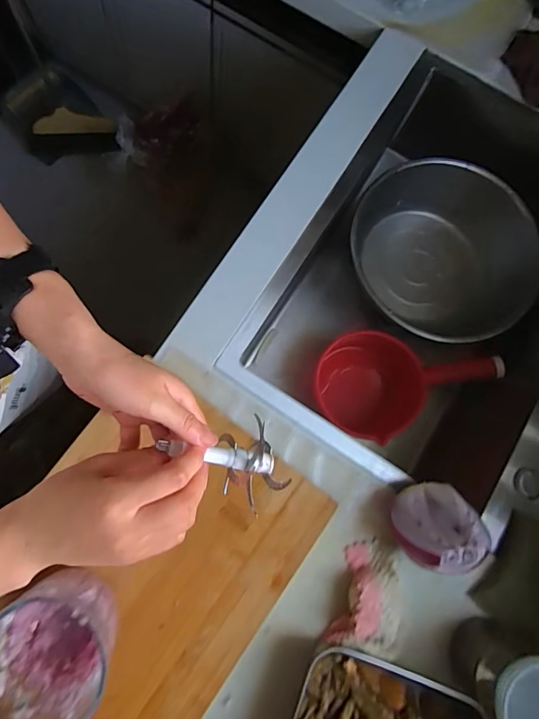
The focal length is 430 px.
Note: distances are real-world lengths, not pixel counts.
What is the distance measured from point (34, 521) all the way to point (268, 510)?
297mm

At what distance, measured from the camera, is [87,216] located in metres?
1.426

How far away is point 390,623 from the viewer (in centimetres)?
53.2

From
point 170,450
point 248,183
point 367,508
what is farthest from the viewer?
point 248,183

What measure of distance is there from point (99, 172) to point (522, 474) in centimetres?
142.3

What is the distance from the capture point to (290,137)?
1.090 meters

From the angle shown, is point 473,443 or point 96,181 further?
point 96,181

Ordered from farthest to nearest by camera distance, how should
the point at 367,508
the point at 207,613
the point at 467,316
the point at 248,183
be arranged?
the point at 248,183
the point at 467,316
the point at 367,508
the point at 207,613

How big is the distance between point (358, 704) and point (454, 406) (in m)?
0.479

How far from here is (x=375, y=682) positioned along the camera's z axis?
0.530 m

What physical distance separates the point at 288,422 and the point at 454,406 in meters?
0.402

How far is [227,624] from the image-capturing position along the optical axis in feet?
1.718

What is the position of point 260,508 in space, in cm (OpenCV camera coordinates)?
(-1.8, 17.1, 53.6)

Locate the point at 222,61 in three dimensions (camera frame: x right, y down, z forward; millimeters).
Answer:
(-120, -719, 948)

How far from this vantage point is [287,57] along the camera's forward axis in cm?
85.6

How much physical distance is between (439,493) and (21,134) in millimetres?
1582

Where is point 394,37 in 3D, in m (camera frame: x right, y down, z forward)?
(0.192, -0.517, 0.655)

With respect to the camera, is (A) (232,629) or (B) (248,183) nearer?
(A) (232,629)

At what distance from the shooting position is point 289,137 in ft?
3.573

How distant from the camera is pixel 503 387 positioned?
0.776 meters

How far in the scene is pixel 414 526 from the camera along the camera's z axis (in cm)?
51.7

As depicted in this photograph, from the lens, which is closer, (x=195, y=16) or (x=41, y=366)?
(x=41, y=366)

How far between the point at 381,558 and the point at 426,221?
0.578 m
